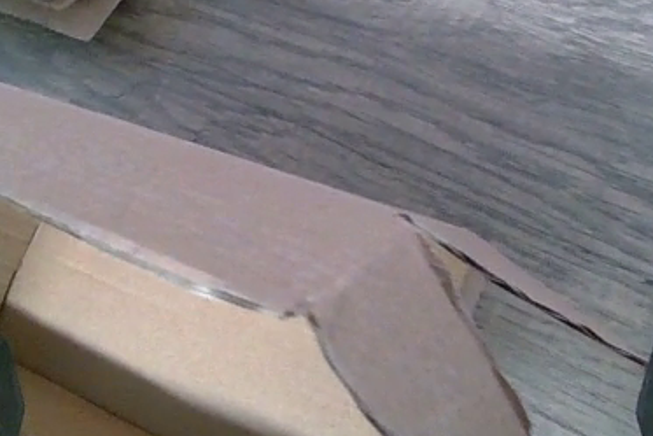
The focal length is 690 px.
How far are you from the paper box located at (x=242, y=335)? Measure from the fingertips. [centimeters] 16.1 cm
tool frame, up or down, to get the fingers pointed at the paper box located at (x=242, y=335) down
